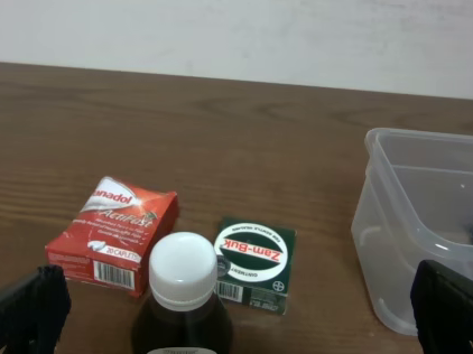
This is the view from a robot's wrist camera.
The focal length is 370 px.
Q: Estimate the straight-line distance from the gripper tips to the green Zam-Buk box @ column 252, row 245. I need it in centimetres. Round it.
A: Approximately 19 centimetres.
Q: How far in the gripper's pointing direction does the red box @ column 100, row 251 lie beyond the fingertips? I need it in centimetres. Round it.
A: 13 centimetres or so.
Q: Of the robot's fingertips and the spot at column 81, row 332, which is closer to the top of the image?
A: The robot's fingertips are nearer the top of the image than the spot at column 81, row 332.
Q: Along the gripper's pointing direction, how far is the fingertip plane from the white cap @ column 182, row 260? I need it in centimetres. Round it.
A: Roughly 5 centimetres ahead of the tips.
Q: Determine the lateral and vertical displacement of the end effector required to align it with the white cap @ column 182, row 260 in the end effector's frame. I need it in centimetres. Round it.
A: The sideways and vertical offset from the gripper's axis to the white cap @ column 182, row 260 is 2 centimetres left and 4 centimetres down.
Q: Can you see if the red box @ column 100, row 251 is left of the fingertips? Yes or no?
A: yes
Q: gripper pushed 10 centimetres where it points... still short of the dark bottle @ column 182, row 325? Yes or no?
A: no
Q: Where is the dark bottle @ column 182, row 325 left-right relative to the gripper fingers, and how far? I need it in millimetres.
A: 22 millimetres left.
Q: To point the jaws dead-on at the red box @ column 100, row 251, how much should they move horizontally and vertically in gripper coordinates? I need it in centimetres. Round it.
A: To center the red box @ column 100, row 251 on the tool axis, the gripper moves 9 centimetres left and 10 centimetres down.
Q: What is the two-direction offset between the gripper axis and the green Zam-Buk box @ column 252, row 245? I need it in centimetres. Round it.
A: The gripper should go 2 centimetres right and 11 centimetres down.
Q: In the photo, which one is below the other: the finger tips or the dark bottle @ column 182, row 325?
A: The dark bottle @ column 182, row 325 appears below the finger tips in the photo.
